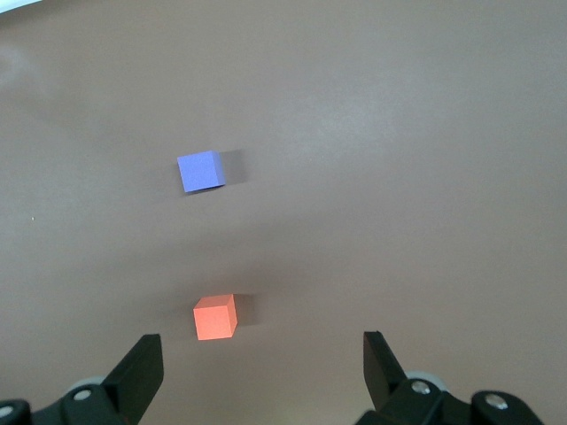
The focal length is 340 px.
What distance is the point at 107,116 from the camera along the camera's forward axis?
62.6cm

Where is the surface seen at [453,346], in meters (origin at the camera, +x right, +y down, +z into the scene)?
(0.329, 0.262, 0.670)

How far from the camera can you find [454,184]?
0.63 metres

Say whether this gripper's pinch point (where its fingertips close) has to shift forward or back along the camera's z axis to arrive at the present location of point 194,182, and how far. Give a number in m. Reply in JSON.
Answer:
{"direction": "forward", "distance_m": 0.416}

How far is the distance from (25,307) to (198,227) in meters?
0.40

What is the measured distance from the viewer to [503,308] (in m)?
0.66

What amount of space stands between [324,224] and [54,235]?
52.3 cm

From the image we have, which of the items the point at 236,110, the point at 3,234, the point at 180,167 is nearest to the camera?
the point at 180,167

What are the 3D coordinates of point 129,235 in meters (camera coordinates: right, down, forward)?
(-0.300, 0.042, 0.656)

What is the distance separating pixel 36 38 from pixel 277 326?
69.1cm

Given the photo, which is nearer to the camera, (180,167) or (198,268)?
(180,167)

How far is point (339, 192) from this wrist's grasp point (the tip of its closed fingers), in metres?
0.49

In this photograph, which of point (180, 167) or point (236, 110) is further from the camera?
point (236, 110)

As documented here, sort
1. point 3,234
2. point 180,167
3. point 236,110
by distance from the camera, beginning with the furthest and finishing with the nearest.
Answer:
point 3,234 → point 236,110 → point 180,167

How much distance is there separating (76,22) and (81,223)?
364 mm

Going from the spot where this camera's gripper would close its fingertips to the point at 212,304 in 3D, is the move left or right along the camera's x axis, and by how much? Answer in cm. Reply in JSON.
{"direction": "left", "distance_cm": 12.4}

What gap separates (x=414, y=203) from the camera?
0.63 meters

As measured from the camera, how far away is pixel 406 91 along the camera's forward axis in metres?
0.61

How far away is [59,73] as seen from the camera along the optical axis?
0.62 meters

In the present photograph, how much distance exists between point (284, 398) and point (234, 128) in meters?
0.55

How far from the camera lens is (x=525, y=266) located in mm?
643

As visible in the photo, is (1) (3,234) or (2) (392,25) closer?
(2) (392,25)

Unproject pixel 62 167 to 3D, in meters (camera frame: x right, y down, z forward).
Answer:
(-0.421, -0.087, 0.641)

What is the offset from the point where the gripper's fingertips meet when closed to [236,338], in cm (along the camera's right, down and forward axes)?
(-8.6, 18.9, 51.6)

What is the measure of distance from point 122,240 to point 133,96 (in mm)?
269

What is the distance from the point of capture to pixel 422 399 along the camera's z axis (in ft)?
0.32

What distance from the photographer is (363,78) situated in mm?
605
